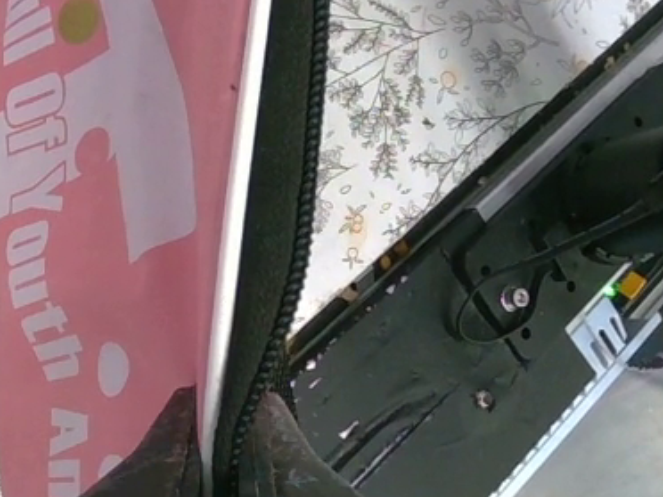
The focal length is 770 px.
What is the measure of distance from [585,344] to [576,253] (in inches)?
2.04

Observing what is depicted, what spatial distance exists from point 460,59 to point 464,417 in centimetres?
18.5

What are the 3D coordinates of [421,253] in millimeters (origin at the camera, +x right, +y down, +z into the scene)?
(44, 3, 392)

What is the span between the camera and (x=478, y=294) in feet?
1.297

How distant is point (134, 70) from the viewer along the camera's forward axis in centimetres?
15.8

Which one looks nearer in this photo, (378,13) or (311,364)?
(311,364)

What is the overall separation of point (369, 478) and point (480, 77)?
0.215 meters

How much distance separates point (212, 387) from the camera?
0.363 ft

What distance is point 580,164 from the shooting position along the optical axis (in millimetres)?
424

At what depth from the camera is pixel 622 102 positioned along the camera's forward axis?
18.00 inches

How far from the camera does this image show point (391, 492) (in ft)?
1.193

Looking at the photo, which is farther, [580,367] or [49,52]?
[580,367]

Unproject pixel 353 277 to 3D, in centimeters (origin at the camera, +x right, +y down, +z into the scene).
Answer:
(1.0, 1.4, 37.1)

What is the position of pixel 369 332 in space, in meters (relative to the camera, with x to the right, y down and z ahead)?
(0.017, 0.041, 0.370)

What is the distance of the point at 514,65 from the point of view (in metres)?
0.433

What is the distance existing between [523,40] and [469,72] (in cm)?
4.3

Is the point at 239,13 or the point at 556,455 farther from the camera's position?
the point at 556,455

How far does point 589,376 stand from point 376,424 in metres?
0.136

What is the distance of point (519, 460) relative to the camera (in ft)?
1.318

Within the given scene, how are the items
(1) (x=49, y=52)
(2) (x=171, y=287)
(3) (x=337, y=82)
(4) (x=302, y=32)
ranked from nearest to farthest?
(4) (x=302, y=32) → (2) (x=171, y=287) → (1) (x=49, y=52) → (3) (x=337, y=82)

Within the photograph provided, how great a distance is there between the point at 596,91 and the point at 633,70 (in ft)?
0.110

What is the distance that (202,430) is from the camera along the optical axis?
0.110 m

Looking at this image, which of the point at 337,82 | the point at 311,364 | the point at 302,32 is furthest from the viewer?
the point at 337,82
